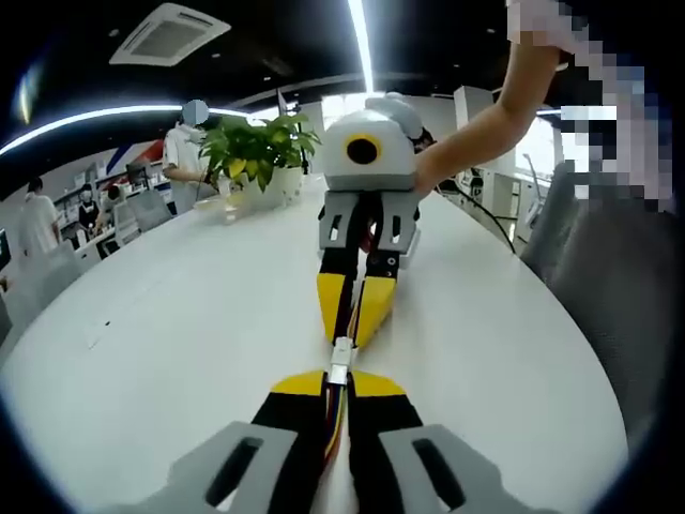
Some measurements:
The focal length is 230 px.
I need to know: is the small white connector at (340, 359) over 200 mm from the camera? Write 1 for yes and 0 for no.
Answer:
0
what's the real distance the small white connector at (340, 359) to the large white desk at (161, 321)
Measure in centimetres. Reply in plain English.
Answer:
The straight-line distance between the small white connector at (340, 359) and the large white desk at (161, 321) is 23.4 cm.
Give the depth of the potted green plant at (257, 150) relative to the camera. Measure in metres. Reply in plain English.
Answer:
The range from the camera to the potted green plant at (257, 150) is 0.523 m.
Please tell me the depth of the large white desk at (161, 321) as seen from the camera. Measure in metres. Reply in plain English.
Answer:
From where the picture was taken, the large white desk at (161, 321) is about 0.203 m away.
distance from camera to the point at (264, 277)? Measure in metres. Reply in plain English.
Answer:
The point at (264, 277) appears at a camera distance of 0.280 m.
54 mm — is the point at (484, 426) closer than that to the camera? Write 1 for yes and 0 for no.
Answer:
0
